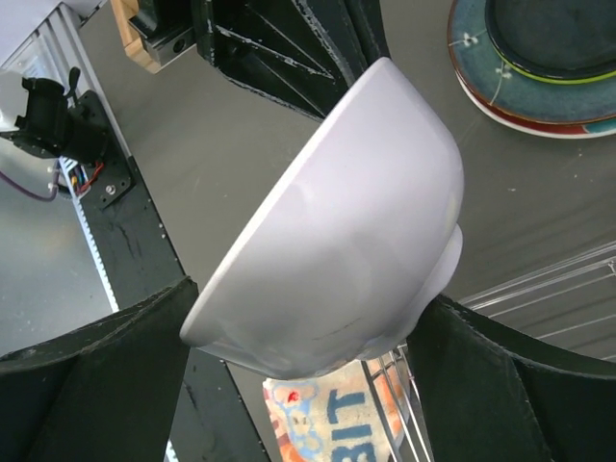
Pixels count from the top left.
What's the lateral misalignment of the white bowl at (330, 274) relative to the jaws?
right 0.9 cm

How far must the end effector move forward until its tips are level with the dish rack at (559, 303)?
9.0 cm

